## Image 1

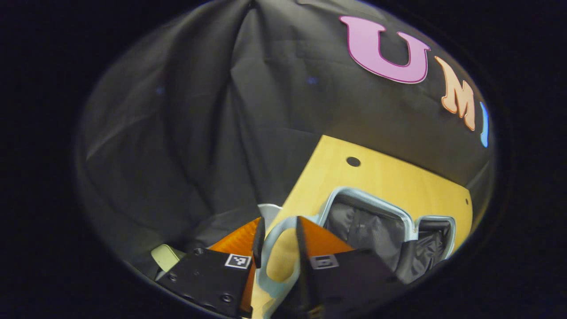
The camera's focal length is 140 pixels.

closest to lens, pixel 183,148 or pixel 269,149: Pixel 183,148.
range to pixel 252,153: 66.0 centimeters.
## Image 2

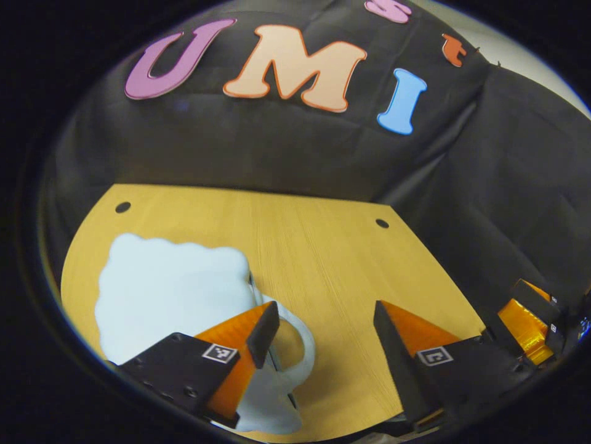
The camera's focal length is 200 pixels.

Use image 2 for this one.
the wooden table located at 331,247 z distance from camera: 49.2 centimeters.
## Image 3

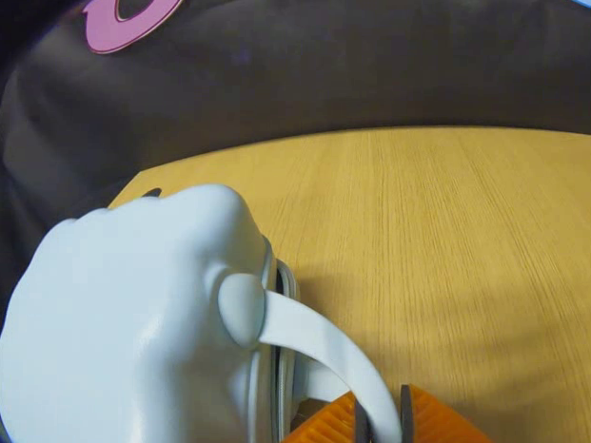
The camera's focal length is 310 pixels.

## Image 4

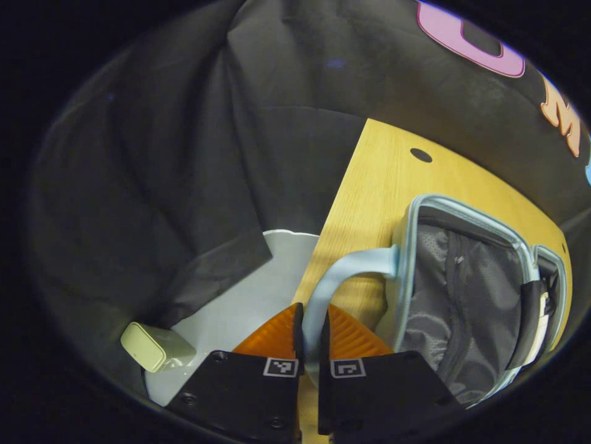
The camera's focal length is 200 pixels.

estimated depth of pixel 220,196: 57.3 centimeters.
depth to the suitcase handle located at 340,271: 13.8 centimeters.
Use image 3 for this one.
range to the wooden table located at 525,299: 19.0 centimeters.
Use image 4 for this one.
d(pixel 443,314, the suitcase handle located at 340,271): 10.9 centimeters.
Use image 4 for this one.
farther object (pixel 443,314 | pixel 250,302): Pixel 250,302.
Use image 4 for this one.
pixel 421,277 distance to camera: 14.7 centimeters.
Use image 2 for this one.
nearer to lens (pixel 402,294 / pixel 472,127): Pixel 402,294.
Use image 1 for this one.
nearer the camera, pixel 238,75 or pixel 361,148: Pixel 238,75.
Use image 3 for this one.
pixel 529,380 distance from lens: 13.9 centimeters.
